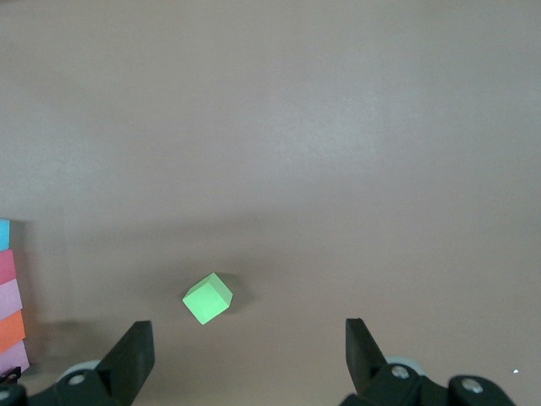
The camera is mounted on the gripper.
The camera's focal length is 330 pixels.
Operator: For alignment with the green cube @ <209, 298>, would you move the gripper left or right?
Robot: Left.
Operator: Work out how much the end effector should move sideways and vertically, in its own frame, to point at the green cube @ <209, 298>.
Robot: 9.7 cm left, then 15.3 cm down.
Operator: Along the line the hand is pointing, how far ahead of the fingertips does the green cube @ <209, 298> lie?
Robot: 39.9 cm.
